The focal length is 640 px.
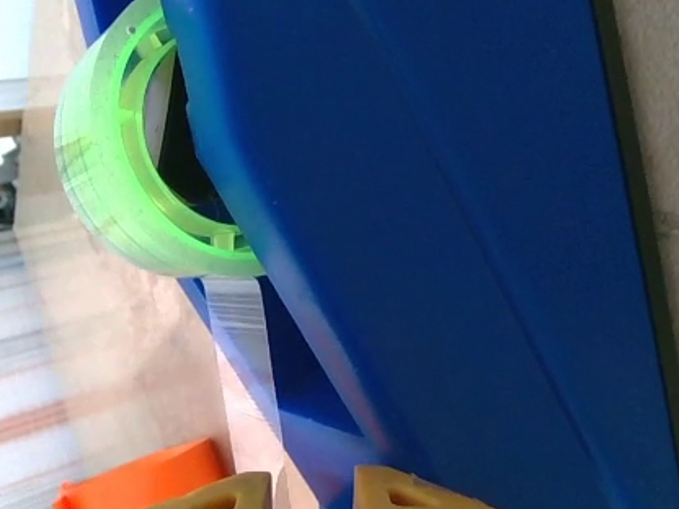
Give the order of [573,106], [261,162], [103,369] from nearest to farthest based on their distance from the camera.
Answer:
1. [261,162]
2. [573,106]
3. [103,369]

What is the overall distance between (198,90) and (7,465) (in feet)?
3.030

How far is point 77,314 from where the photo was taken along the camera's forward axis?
59.0 cm

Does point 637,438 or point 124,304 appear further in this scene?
point 124,304

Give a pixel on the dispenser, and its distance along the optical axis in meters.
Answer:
(448, 206), 0.082 meters

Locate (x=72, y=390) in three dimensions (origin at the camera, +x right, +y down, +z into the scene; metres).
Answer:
(-0.319, 0.163, 0.750)

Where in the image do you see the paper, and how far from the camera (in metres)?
(144, 482), 0.279 metres

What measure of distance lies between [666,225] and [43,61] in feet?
1.577

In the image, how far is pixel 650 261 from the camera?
100 millimetres

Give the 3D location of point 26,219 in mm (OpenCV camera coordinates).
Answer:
(-372, -42, 747)

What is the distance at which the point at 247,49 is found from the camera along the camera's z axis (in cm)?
7.1

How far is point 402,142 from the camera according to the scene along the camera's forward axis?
0.261ft

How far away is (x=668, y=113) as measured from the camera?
0.098 meters

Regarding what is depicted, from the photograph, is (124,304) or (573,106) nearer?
(573,106)

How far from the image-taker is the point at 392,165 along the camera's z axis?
3.11 inches

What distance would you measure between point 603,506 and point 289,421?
0.168 ft

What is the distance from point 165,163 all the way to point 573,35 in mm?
60

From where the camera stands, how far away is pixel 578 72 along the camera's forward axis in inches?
3.68

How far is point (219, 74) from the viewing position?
70mm
